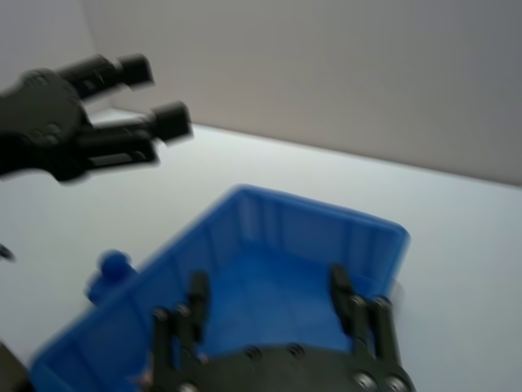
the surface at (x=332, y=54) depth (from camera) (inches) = 19
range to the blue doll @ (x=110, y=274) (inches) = 12
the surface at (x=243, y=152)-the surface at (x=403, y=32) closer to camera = surface at (x=403, y=32)
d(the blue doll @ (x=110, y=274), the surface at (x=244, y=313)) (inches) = 5
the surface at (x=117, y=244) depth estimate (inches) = 16
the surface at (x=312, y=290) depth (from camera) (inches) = 12
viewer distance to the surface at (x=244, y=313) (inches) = 12
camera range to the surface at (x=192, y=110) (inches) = 27
